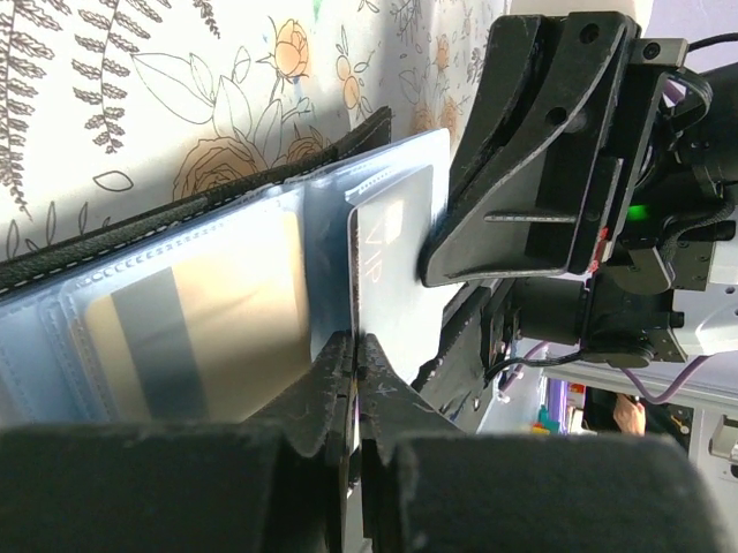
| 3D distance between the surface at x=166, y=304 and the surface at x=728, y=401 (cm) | 89.7 |
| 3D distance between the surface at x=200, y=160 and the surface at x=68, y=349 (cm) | 6.0 |
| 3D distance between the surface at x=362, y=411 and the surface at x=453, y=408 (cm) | 30.1 |
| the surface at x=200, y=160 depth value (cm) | 12.9 |
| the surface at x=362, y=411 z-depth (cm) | 8.7 |
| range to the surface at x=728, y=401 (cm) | 75.4 |
